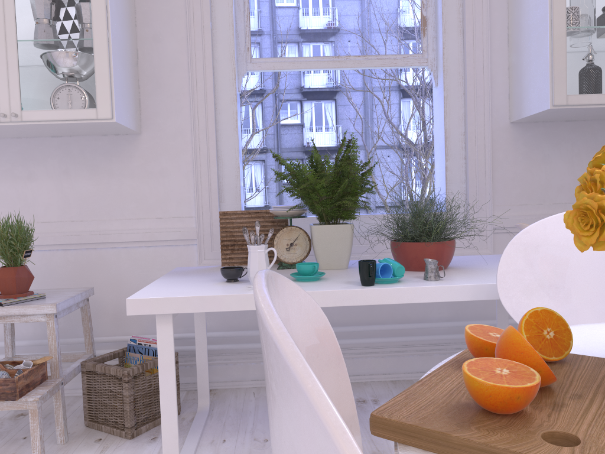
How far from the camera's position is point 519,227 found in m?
2.00

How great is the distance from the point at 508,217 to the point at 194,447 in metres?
1.77

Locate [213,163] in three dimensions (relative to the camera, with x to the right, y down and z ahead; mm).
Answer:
(-430, -307, 2533)

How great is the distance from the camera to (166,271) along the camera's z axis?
100 inches

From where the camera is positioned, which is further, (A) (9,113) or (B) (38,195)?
(B) (38,195)

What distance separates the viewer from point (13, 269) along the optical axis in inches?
79.6

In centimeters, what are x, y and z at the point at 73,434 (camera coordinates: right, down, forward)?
(-90, 82, 207)

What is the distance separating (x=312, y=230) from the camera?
198 centimetres

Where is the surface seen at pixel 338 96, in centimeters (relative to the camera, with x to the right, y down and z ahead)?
(41, -146, 586)

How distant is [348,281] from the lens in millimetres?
1723

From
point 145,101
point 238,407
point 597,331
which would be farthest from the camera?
point 145,101

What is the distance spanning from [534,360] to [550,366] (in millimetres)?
134

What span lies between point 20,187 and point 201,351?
1192 millimetres

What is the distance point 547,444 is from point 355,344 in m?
2.15

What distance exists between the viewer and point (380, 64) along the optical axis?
2672 mm

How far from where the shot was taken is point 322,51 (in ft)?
8.77

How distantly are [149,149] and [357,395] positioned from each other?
4.95 feet

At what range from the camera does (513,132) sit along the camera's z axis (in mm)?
2582

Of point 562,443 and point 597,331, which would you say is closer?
point 562,443

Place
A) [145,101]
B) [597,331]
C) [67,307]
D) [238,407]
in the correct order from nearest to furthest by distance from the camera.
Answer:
[597,331] → [67,307] → [238,407] → [145,101]

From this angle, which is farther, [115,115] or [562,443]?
[115,115]

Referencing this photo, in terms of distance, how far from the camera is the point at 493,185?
8.50ft

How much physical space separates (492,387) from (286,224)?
1738mm
